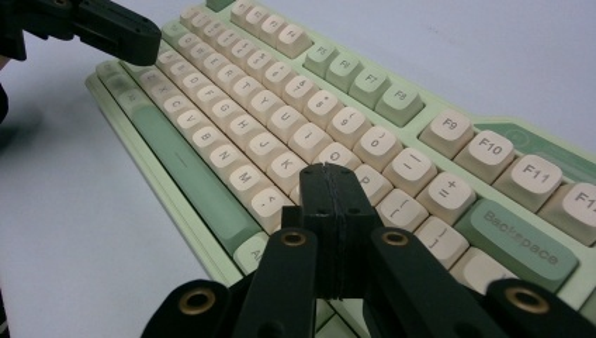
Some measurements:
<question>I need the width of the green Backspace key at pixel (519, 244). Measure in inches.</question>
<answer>0.7 inches.</answer>
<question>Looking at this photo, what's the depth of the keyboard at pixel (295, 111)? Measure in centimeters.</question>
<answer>16.5 centimeters.</answer>
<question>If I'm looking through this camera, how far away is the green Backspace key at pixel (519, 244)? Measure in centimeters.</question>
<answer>10.9 centimeters.</answer>
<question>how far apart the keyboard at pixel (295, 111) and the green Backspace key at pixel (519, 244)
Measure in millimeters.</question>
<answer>114 millimeters.</answer>
